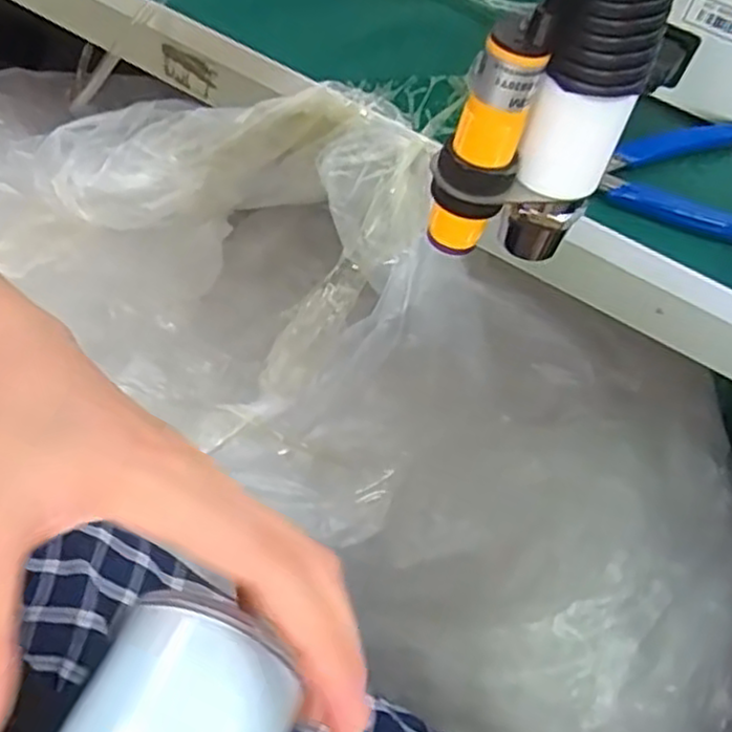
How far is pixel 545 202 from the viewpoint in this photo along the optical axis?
0.224m

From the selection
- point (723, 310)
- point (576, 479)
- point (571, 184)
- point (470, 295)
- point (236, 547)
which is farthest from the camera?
point (576, 479)

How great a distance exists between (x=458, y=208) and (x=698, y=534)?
2.019ft

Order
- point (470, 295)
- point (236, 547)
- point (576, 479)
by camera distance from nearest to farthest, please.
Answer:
1. point (236, 547)
2. point (470, 295)
3. point (576, 479)

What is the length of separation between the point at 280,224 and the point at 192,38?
0.228m

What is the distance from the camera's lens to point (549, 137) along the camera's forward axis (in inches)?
8.36

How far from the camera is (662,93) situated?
0.438 m

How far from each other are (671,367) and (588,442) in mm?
114

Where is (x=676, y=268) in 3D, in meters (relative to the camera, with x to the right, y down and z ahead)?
(0.157, -0.050, 0.390)

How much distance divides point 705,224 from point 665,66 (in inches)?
3.42

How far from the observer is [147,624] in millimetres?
187

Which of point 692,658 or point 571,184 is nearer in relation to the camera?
point 571,184

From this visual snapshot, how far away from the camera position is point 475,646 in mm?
685

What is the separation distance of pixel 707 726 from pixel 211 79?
29.62 inches

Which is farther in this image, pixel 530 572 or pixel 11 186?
pixel 530 572

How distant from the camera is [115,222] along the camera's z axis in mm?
471

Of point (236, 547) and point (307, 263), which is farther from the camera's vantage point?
point (307, 263)

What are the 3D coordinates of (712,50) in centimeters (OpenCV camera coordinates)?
(18.5, -17.0, 41.2)

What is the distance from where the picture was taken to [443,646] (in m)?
0.680

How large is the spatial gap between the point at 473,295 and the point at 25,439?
31.6 centimetres

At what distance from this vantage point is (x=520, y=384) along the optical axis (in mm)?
518

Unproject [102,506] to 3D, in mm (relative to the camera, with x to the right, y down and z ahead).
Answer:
(-68, 36, 188)

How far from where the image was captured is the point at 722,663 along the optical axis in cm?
76.3
